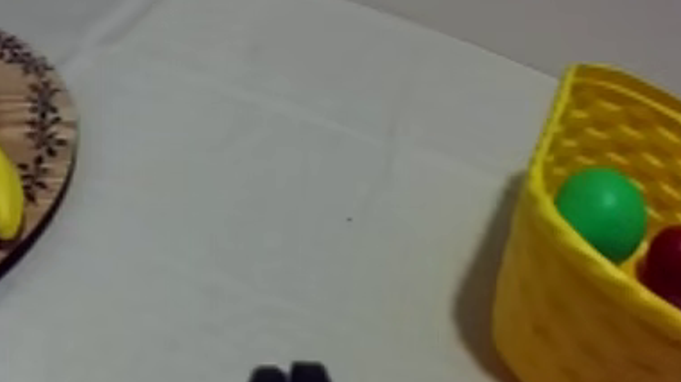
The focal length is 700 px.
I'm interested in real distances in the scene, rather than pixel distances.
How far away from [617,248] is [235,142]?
0.800ft

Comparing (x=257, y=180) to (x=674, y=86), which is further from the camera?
(x=674, y=86)

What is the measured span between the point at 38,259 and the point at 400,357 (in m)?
0.187

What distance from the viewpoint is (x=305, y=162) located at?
43.5cm

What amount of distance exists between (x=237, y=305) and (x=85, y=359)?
0.265ft

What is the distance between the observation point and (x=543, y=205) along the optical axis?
0.955ft

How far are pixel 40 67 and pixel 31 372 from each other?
22.6cm

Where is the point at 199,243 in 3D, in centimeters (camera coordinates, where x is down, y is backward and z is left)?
(2.7, -36.1, 7.4)

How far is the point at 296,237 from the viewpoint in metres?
0.382

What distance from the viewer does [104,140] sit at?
15.75 inches

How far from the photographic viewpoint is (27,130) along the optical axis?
0.378 m

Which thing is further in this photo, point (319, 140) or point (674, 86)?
point (674, 86)

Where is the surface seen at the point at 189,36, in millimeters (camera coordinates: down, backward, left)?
(-117, -509, 113)

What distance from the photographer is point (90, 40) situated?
47.7 centimetres

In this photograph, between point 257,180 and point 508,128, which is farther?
point 508,128

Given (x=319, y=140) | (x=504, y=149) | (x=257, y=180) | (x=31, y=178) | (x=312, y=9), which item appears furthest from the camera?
(x=312, y=9)

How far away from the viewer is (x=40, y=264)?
320 mm

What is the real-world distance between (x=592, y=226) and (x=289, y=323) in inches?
7.44

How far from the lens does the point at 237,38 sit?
1.721 ft

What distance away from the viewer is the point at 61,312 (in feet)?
0.992

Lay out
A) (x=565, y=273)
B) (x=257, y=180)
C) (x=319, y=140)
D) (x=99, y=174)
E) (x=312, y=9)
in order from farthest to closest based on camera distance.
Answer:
(x=312, y=9)
(x=319, y=140)
(x=257, y=180)
(x=99, y=174)
(x=565, y=273)

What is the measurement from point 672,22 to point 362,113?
0.323 metres

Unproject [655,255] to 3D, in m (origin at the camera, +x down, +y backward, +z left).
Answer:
(0.040, -0.420, -0.205)
